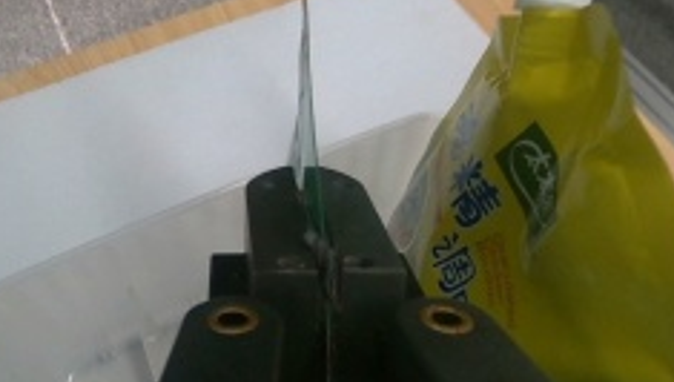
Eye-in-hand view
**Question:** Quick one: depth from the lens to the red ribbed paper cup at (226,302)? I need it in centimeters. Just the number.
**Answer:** not in this picture

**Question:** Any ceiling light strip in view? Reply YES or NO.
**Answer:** NO

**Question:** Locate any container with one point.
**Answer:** (70,314)

